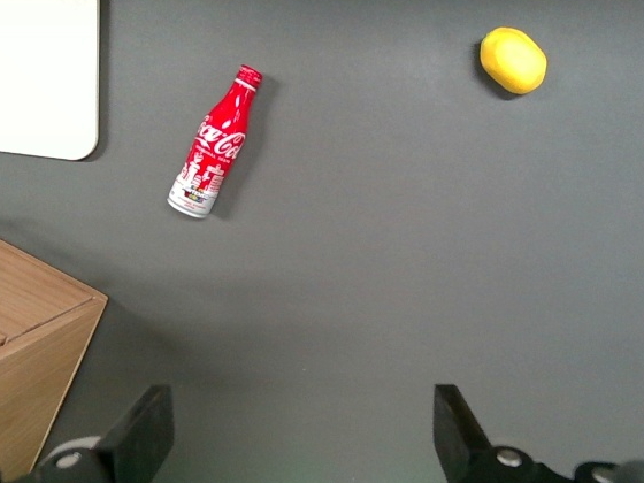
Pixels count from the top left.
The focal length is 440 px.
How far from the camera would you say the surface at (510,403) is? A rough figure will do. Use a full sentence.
The range from the camera to the surface at (510,403) is 24in.
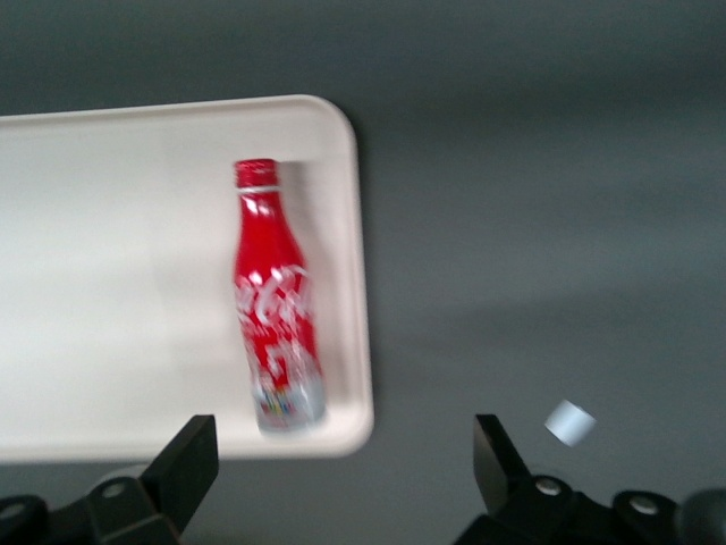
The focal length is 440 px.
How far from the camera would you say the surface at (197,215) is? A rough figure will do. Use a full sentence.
The range from the camera to the surface at (197,215) is 13in.
